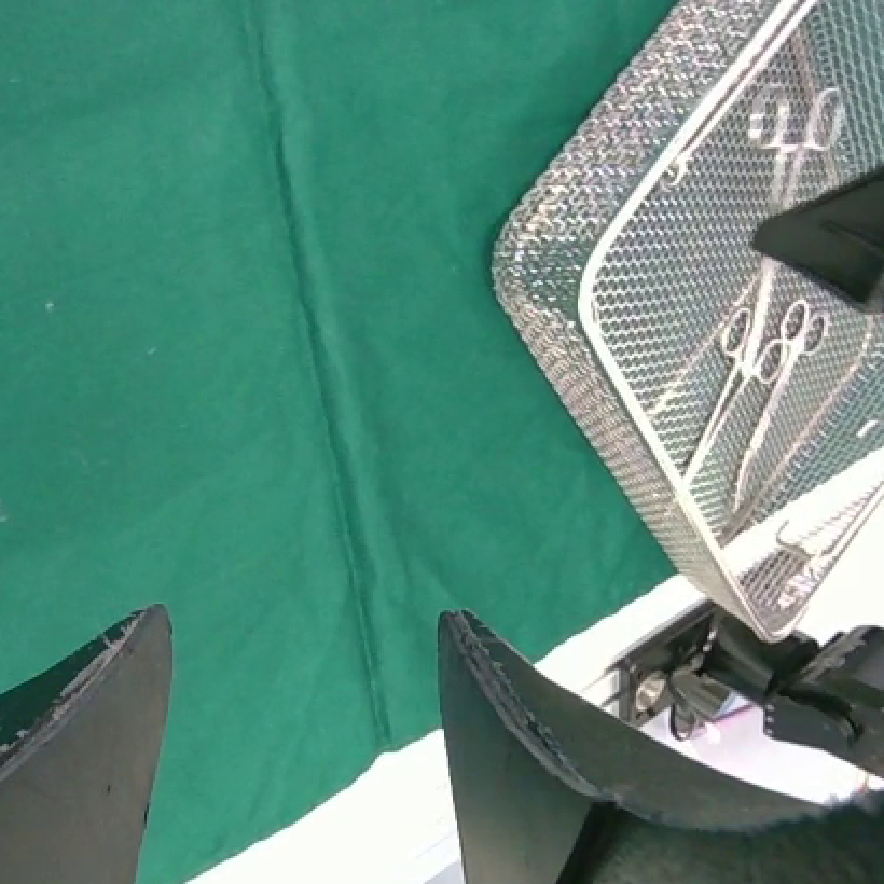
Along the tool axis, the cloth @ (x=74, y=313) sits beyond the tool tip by 15.9 cm.
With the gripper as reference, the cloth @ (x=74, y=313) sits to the left.
